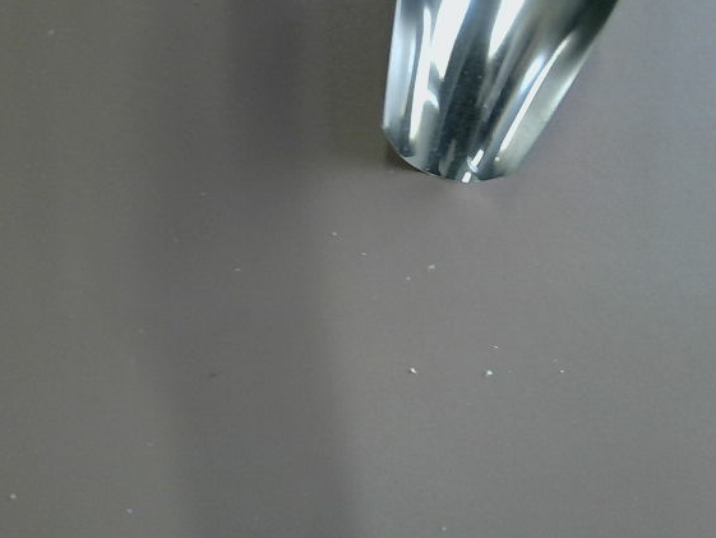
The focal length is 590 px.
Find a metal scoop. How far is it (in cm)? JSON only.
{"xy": [506, 7], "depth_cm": 27.9}
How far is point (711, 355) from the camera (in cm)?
30.6
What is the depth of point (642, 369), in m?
0.31
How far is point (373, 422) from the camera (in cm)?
31.4
